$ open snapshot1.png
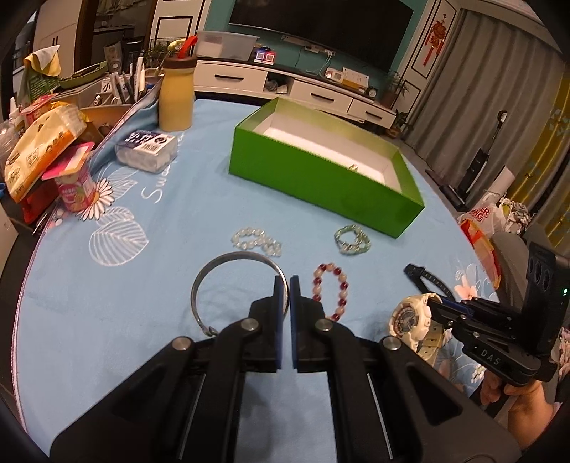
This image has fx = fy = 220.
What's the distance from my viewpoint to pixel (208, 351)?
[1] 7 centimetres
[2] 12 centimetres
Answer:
[1]
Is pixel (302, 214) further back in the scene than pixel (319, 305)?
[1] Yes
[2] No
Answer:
[1]
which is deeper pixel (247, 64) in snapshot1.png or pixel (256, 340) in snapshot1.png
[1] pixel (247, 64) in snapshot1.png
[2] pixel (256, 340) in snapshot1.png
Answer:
[1]
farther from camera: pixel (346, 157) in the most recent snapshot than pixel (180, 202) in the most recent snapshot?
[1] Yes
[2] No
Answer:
[1]
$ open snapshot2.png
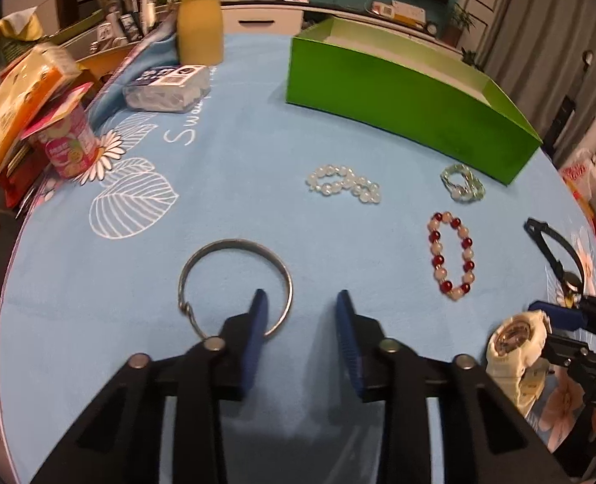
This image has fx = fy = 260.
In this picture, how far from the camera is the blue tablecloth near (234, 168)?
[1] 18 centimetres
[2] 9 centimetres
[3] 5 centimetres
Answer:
[1]
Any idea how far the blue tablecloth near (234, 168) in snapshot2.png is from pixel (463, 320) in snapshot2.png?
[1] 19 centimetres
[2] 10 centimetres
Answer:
[1]
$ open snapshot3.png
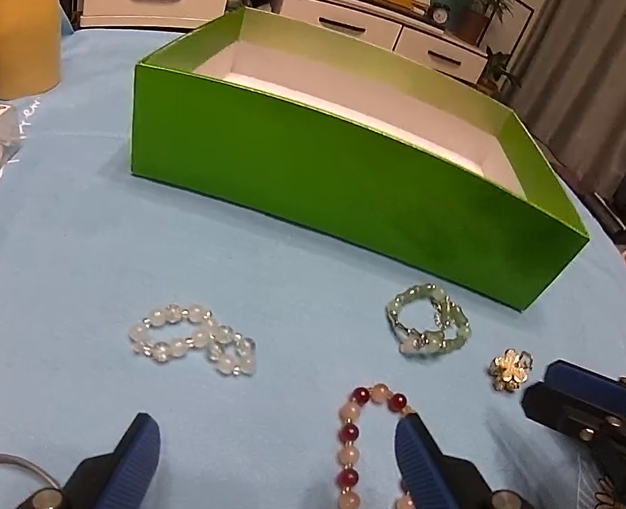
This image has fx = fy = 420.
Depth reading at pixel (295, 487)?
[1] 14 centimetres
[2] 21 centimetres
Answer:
[1]
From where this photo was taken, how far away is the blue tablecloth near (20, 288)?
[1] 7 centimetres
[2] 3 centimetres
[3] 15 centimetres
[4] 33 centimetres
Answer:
[3]
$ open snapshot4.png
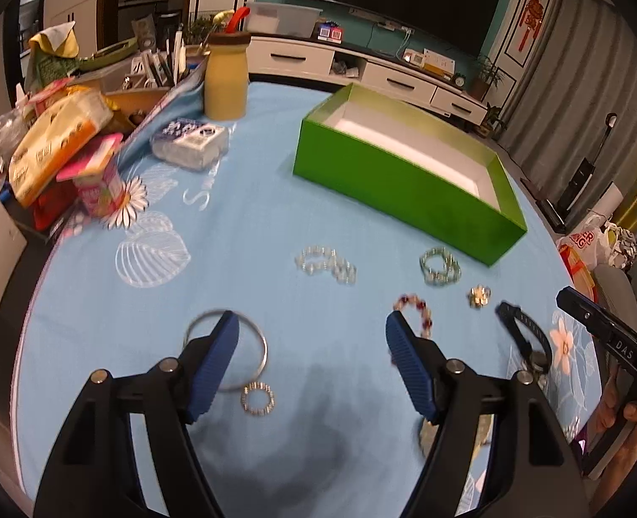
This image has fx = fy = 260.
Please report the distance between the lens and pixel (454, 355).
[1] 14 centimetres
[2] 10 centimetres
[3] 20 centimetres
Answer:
[3]
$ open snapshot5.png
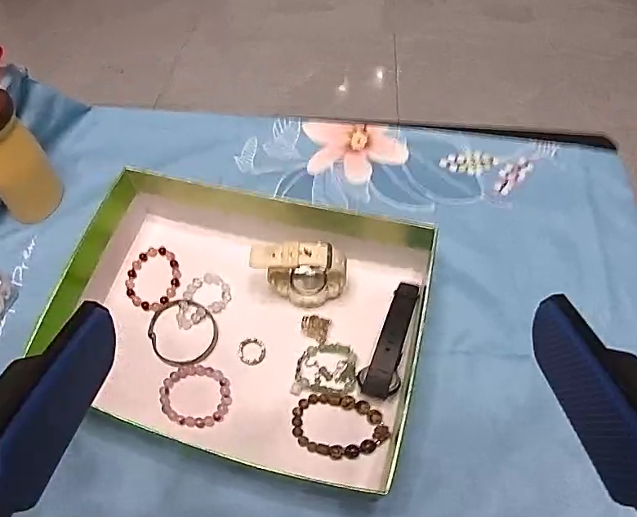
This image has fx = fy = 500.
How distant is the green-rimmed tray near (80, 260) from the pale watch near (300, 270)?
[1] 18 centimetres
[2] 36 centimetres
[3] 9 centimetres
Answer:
[1]
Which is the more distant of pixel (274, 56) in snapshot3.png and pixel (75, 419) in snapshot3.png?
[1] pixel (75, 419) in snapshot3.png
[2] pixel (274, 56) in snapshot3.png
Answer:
[2]
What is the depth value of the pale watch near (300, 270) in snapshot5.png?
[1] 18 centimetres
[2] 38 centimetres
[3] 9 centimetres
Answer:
[2]
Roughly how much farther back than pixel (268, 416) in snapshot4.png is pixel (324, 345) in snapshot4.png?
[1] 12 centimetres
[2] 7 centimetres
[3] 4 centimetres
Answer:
[3]
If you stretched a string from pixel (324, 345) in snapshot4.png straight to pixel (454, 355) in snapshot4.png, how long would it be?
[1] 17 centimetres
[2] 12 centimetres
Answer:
[2]
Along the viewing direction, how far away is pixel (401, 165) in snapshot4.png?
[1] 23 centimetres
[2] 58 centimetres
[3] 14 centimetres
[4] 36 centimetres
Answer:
[1]
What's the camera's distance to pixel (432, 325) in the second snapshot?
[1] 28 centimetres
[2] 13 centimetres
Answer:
[2]
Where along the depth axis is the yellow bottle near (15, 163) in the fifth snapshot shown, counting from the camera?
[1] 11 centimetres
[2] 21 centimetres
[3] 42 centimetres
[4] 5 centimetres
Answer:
[3]
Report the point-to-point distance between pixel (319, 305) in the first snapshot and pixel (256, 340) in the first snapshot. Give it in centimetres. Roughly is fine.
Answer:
4 centimetres
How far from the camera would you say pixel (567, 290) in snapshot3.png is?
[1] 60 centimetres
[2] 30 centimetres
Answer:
[2]
